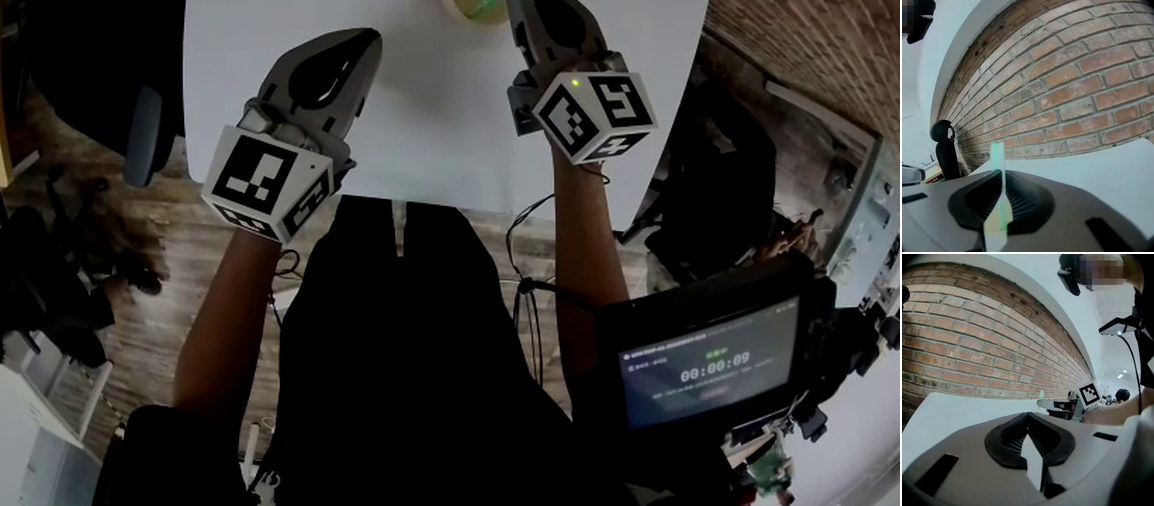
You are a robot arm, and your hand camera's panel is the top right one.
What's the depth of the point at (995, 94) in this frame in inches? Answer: Its depth is about 14.0 inches.
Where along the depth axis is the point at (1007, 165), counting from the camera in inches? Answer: Somewhere near 15.7 inches.
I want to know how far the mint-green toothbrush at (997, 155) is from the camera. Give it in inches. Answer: I'd estimate 3.9 inches.
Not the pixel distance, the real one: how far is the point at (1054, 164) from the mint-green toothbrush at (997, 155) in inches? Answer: I'd say 10.6 inches.
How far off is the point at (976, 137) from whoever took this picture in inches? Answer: Estimated at 19.7 inches.
